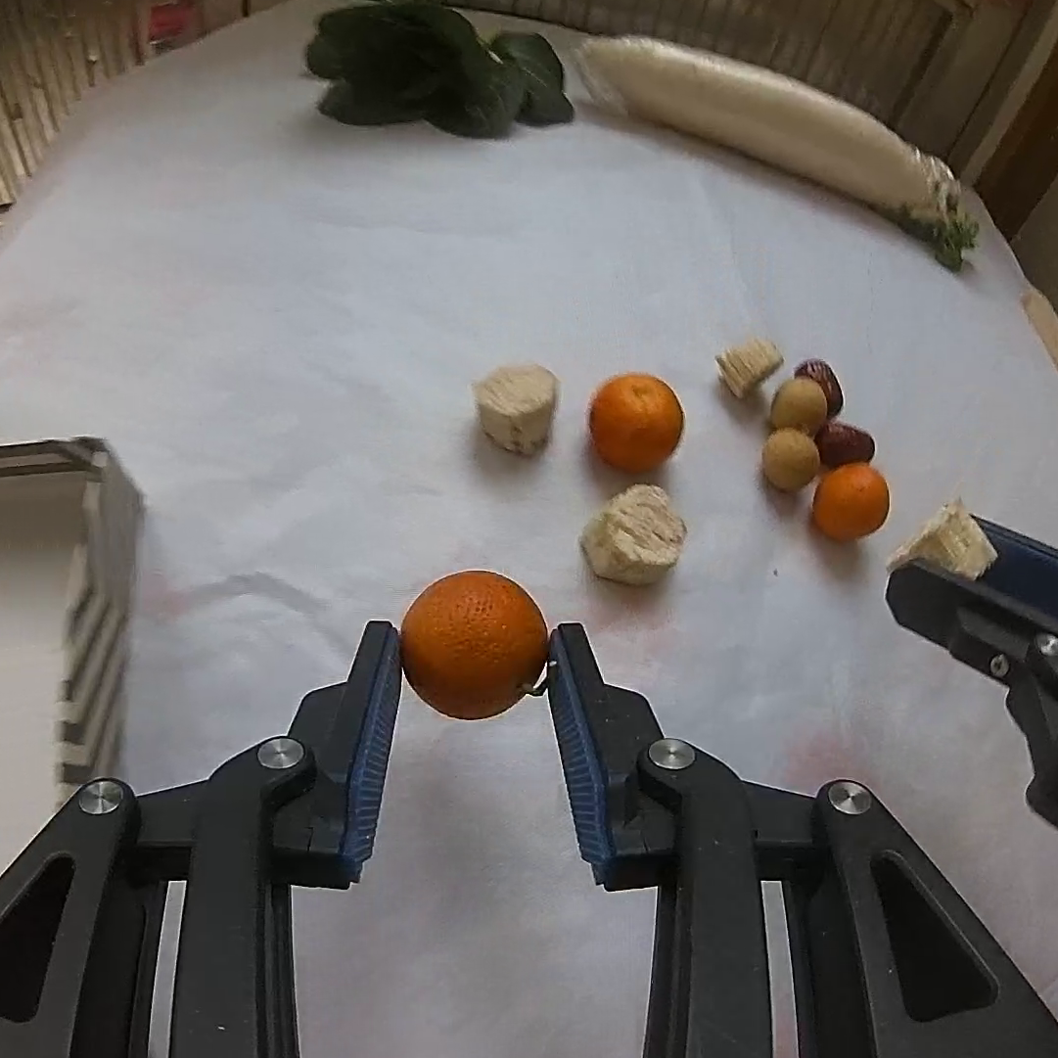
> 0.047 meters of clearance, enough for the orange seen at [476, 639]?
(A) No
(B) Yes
(B)
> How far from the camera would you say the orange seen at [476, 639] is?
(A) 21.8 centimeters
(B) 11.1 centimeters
(B)
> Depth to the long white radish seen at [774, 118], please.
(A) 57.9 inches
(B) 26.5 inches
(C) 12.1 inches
(C)
